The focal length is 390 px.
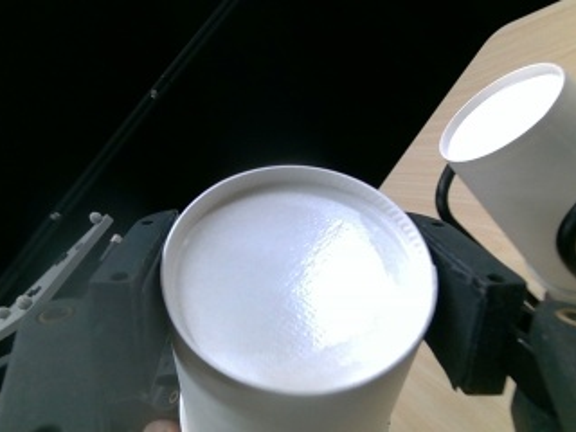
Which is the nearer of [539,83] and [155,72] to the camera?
[539,83]

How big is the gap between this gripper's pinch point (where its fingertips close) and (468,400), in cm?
23.0

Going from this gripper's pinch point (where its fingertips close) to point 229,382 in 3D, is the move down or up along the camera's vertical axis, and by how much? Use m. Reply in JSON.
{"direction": "down", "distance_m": 0.023}

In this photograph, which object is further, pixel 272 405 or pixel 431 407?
pixel 431 407

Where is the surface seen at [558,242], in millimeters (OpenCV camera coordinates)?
(97, 9, 149)

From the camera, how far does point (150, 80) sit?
1049 mm

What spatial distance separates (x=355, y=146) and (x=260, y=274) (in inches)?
44.34

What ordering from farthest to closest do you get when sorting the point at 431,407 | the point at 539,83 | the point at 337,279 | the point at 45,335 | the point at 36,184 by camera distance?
1. the point at 36,184
2. the point at 431,407
3. the point at 539,83
4. the point at 337,279
5. the point at 45,335

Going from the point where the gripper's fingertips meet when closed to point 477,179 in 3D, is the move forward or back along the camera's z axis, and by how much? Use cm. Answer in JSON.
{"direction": "forward", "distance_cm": 6.2}

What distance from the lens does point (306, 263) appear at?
0.08 m

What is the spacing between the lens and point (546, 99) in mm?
157

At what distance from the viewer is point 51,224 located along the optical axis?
40.11 inches

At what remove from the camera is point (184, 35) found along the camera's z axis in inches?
41.80

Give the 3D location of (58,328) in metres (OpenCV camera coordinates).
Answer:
(-0.037, 0.018, 0.059)

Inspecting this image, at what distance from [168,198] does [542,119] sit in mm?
1050

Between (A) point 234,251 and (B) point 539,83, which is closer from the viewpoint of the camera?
(A) point 234,251

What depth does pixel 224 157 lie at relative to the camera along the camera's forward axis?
44.27 inches

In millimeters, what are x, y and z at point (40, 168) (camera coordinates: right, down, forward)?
(-663, -128, 988)

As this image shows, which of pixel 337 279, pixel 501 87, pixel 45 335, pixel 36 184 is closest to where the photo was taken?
pixel 45 335

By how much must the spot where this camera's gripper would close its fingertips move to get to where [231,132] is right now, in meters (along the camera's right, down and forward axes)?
(-0.165, -0.248, 1.008)

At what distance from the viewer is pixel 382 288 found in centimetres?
8.0

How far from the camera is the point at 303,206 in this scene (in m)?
0.09

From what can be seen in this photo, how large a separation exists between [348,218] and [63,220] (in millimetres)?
1128

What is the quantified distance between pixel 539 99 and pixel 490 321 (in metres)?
0.12

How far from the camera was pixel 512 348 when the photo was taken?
0.07 m

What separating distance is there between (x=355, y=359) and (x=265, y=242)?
0.100 ft
